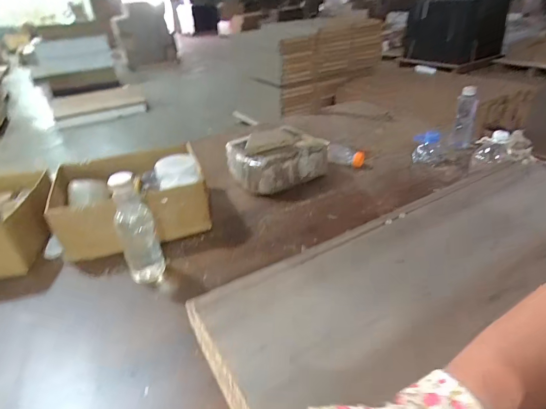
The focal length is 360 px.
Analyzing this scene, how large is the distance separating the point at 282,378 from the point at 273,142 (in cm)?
62.9

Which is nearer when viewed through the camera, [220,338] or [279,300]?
[220,338]

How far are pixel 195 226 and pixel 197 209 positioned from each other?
0.04m

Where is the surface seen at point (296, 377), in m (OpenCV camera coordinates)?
(0.024, 0.180, 0.375)

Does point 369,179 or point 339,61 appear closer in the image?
point 369,179

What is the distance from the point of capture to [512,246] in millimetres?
515

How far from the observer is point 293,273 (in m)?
0.50

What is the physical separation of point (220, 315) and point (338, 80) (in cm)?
254.6

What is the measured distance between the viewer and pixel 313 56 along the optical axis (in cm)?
239.2

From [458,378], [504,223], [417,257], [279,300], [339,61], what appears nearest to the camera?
[458,378]

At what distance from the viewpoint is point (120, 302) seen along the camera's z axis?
63.6cm

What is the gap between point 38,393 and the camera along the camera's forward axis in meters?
0.51

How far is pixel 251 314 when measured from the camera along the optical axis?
0.45 meters

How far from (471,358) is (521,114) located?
233.8 centimetres

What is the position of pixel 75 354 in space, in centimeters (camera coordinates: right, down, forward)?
(-30.7, 23.3, 56.0)

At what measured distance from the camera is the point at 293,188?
0.92 meters

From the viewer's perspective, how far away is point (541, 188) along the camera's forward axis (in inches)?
24.51

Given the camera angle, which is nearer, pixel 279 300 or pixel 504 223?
pixel 279 300

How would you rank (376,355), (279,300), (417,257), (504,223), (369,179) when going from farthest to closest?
(369,179), (504,223), (417,257), (279,300), (376,355)

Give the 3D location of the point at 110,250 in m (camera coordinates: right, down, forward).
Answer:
(-0.338, 0.097, 0.751)

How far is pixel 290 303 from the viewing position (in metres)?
0.45

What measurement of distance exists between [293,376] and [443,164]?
81.1 cm

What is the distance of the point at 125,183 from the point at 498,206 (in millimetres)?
623
